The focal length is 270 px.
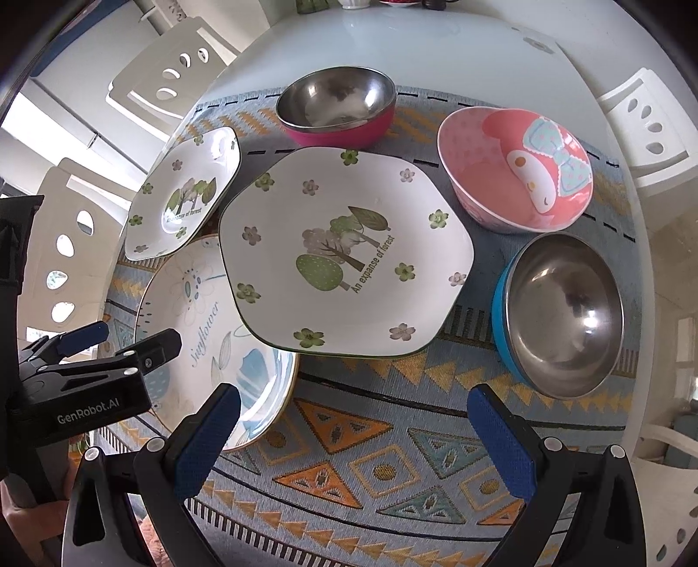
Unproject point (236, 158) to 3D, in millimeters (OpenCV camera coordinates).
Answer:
(-120, -157, 232)

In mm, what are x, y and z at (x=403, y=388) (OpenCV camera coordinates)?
(40, 62, 198)

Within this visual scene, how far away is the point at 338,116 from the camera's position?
0.789 feet

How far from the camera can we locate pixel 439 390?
19.4 cm

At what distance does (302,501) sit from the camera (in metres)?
0.194

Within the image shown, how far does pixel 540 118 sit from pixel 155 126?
650 mm

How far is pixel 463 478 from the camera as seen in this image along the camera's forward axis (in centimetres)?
17.5

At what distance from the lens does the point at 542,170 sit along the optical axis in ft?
0.620

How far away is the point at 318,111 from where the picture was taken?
9.63 inches

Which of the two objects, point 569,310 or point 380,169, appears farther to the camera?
point 380,169

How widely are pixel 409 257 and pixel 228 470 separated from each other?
258mm

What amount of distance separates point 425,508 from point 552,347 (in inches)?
6.57

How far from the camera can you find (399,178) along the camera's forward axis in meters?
0.210

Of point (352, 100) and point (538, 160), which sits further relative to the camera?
point (352, 100)

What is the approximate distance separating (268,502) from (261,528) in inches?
1.73

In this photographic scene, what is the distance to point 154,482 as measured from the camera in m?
0.043

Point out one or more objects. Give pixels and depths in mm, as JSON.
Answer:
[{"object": "blue shell", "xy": [563, 314], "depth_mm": 167}, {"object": "pink shell", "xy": [336, 105], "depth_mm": 242}, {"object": "mat", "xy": [393, 436], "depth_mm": 192}, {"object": "pink cartoon bowl", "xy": [515, 170], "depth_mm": 200}]
